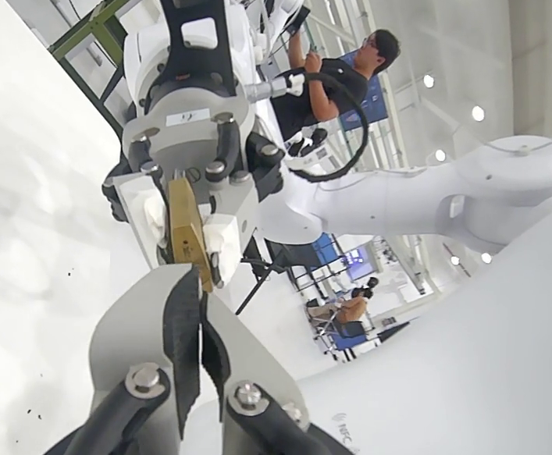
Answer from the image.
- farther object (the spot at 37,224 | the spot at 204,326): The spot at 37,224
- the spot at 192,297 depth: 4.5 in
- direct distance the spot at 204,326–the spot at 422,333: 12.0 in
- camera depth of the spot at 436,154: 241.8 in
